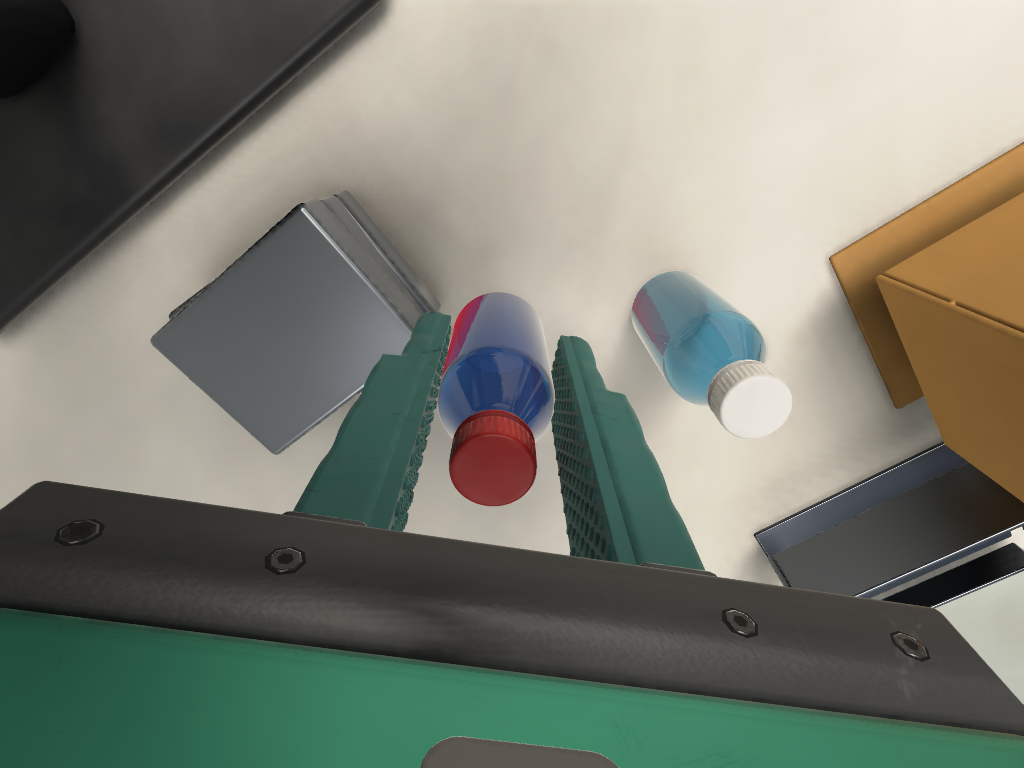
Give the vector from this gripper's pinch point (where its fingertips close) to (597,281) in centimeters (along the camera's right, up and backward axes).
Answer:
(4.6, 4.0, -7.1)

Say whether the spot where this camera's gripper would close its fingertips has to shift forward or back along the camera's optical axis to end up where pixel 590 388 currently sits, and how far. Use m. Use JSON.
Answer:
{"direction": "back", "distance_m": 0.045}

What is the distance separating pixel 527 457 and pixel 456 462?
0.75 inches

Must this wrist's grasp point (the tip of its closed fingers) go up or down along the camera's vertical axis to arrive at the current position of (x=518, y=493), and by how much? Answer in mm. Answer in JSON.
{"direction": "down", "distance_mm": 41}

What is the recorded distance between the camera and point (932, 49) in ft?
0.780

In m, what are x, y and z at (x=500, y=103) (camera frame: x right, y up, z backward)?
(-0.005, 0.122, -0.246)

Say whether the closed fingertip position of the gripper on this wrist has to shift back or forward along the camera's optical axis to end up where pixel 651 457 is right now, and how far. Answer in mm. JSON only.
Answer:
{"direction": "back", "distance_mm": 75}

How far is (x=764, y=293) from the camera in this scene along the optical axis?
0.924ft

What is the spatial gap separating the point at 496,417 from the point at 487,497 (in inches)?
0.87

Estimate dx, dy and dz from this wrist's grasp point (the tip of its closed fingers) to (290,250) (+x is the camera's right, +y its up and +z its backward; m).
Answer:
(-0.079, 0.039, -0.004)

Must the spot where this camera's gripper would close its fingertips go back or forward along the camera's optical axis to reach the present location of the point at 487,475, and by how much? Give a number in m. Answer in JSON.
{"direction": "back", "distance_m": 0.056}

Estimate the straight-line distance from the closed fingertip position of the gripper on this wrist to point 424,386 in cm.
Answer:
6.6

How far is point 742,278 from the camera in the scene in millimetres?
279

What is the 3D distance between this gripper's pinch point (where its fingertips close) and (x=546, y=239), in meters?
0.088

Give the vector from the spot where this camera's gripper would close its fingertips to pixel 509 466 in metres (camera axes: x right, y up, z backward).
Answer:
(0.003, -0.033, 0.057)

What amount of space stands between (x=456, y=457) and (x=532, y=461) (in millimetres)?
20

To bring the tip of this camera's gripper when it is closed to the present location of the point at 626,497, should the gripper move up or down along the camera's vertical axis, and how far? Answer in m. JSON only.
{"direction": "down", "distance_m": 0.034}

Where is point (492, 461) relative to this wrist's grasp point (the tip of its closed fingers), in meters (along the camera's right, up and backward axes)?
(-0.001, -0.031, 0.057)

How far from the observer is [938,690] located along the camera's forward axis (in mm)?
70

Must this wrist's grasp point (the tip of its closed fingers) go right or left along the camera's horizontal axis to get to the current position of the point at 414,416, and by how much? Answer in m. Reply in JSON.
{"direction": "left", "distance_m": 0.018}
